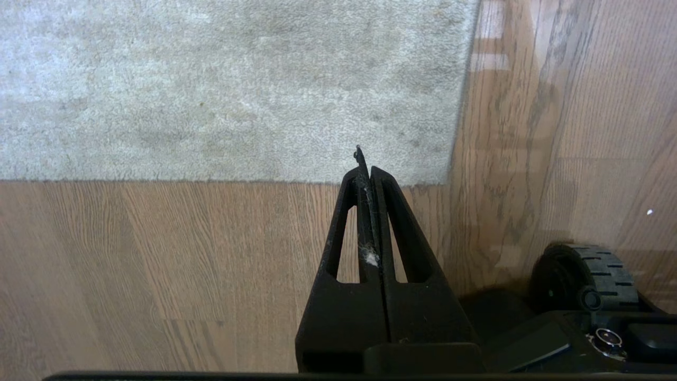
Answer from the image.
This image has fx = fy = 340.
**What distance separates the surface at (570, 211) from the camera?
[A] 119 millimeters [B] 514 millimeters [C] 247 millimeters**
[B] 514 millimeters

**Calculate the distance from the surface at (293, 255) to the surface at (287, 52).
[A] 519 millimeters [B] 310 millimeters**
[B] 310 millimeters

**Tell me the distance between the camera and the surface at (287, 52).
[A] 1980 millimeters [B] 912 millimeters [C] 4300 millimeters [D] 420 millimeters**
[D] 420 millimeters

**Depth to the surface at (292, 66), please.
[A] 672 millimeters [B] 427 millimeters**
[B] 427 millimeters

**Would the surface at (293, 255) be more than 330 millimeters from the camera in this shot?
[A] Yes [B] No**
[A] Yes

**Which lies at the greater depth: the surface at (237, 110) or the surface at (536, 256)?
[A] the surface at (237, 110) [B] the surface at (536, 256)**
[B] the surface at (536, 256)

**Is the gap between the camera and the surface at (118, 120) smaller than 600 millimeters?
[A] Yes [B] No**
[A] Yes

